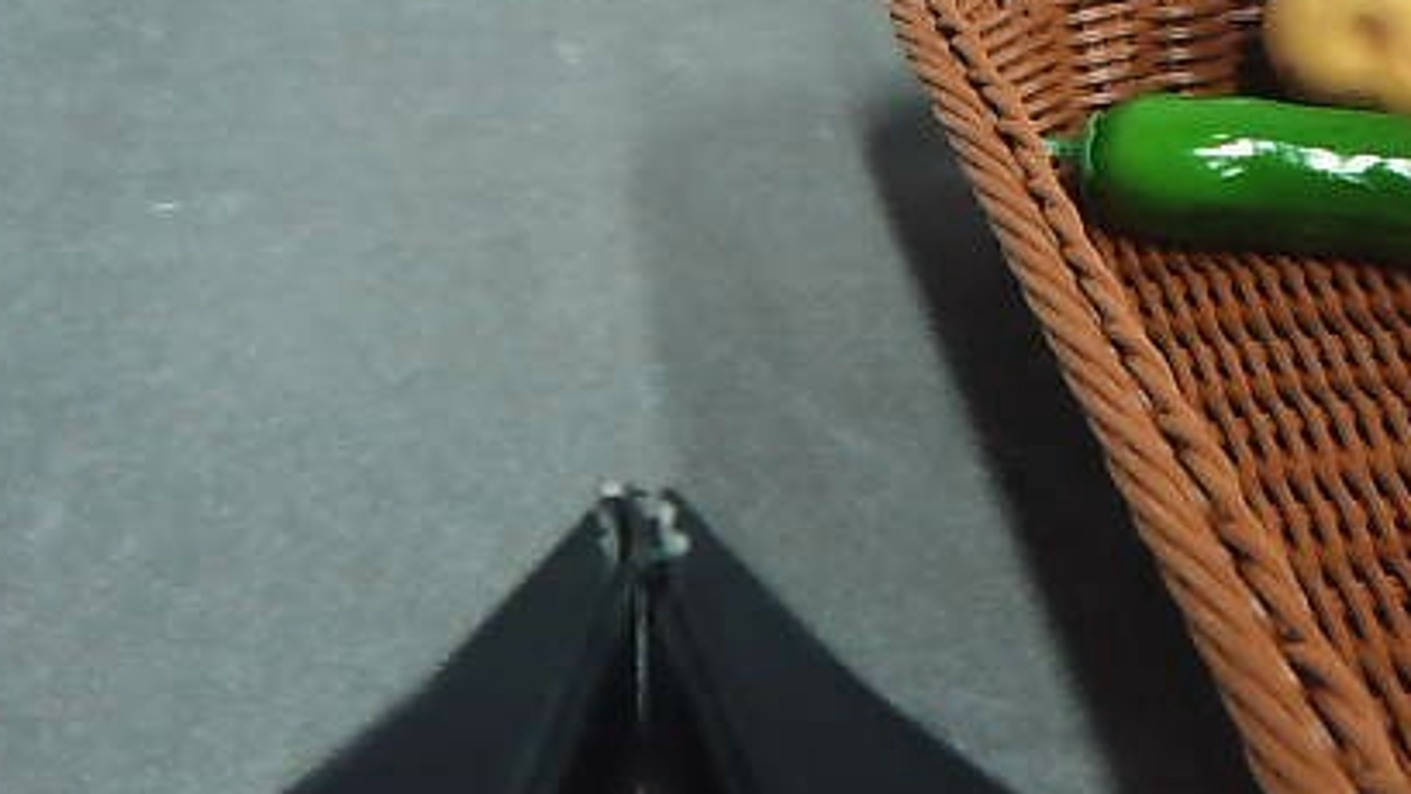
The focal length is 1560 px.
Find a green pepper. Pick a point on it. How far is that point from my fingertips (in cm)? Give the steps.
Where the fingertips would meet: at (639, 542), depth ≈ 13.3 cm
Green pepper: at (1178, 170), depth ≈ 33.0 cm
Forward = object depth − fingertip depth = 33.0 − 13.3 = 19.7 cm
Right of the fingertips ≈ 11.3 cm
Down from the fingertips ≈ -3.9 cm
Total distance = √(forward² + right² + down²) = √(19.7² + 11.3² + (-3.9)²) = 23.0 cm
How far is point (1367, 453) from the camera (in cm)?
28.4
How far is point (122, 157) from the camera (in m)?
0.421
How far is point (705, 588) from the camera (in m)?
0.109
